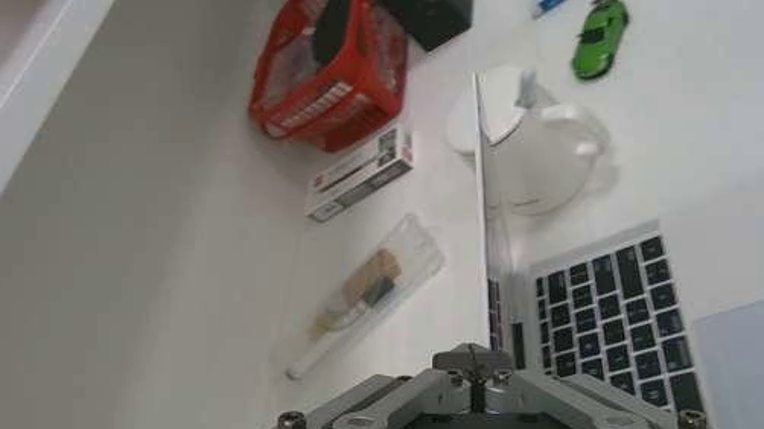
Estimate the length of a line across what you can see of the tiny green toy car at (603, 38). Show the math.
True size ≈ 3.7 cm
Edges: (582, 31), (618, 44)
Size in pixels = √((618 − 582)² + (44 − 31)²) = 38 px
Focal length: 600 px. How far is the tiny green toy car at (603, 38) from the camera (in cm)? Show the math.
Distance from the camera = focal length × true size ÷ size in pixels = 600 × 3.7 ÷ 38 = 58.4 cm
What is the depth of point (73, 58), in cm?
30.9
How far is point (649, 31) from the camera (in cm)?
53.2
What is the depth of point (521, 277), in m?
0.477
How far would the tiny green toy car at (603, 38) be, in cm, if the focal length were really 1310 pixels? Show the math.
Distance from the camera = focal length × true size ÷ size in pixels = 1310 × 3.7 ÷ 38 = 127.6 cm
